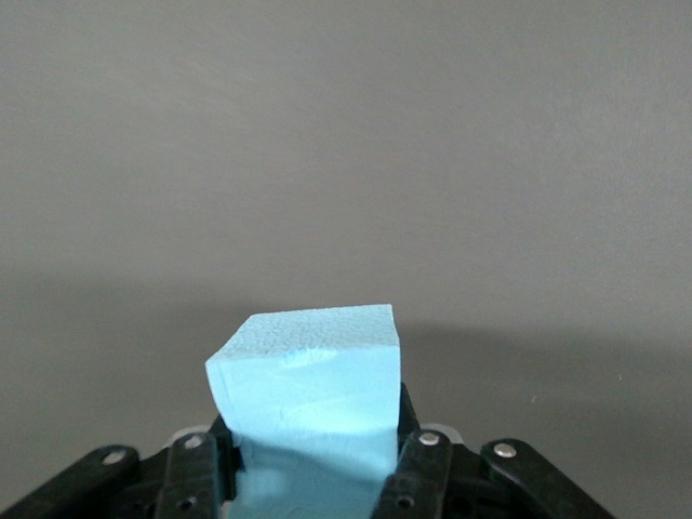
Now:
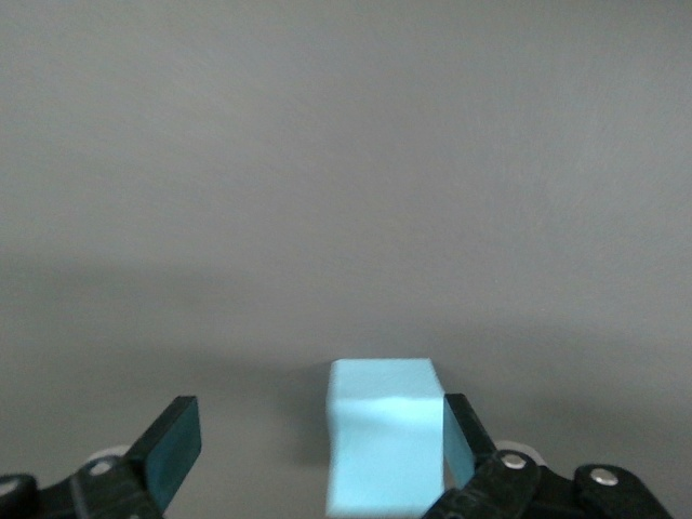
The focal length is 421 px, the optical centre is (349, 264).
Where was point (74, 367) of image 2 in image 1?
[117, 309]
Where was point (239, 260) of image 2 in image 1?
[274, 197]
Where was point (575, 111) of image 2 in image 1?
[610, 30]
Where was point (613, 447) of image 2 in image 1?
[660, 380]
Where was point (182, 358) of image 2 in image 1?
[220, 297]
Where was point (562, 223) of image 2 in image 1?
[599, 147]
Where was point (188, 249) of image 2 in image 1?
[225, 188]
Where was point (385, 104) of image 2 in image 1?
[414, 34]
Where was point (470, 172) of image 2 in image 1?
[502, 99]
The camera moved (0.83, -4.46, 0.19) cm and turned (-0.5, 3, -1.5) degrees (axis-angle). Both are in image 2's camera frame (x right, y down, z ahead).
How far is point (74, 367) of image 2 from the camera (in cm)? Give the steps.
Match in image 1: (117, 309)
Lens distortion: small
With the camera's turn undone = (117, 309) rotated by (0.5, -3, 1.5) degrees = (86, 300)
Disparity in y = 300 − 367 = -67 px
Pixels from centre = 300 − 264 = 36 px
Depth = (focal length × move down − pixels from centre × move ahead) / disparity = (421 × (-4.46) − 36 × 0.19) / (-67) = (-1877.66 − 6.84) / (-67) = -1884.5 / (-67) = 28.1 cm
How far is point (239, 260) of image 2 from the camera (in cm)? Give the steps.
Match in image 1: (274, 197)
Lens distortion: small
With the camera's turn undone = (274, 197) rotated by (0.5, -3, 1.5) degrees = (253, 190)
Disparity in y = 190 − 260 = -70 px
Pixels from centre = 190 − 264 = -74 px
Depth = (focal length × move down − pixels from centre × move ahead) / disparity = (421 × (-4.46) − (-74) × 0.19) / (-70) = (-1877.66 − (-14.06)) / (-70) = -1863.6 / (-70) = 26.6 cm
